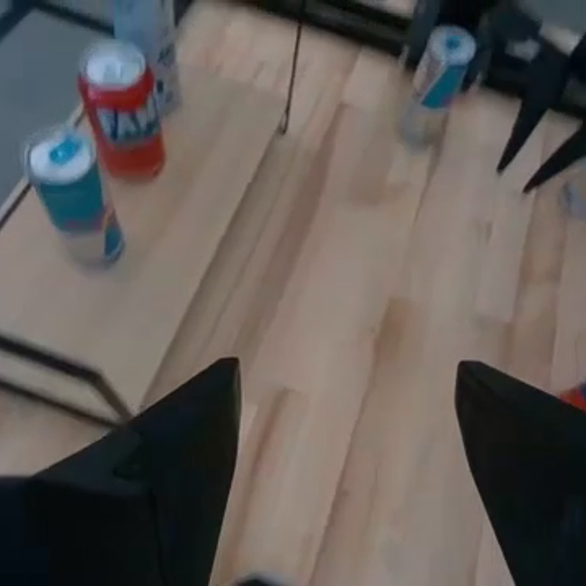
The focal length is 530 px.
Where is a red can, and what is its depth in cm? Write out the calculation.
Position in the image: (116, 75)
Opposite edges: (109, 41), (132, 176)
Apparent size = √((132 − 109)² + (176 − 41)²) = 137 px
Physical size ≈ 12.1 cm
Depth = focal length × physical size ÷ apparent size = 530 × 12.1 ÷ 137 = 46.8 cm
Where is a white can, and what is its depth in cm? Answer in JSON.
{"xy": [137, 25], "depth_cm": 48.1}
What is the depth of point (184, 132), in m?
0.577
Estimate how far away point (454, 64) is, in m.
0.571
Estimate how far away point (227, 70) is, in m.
0.692
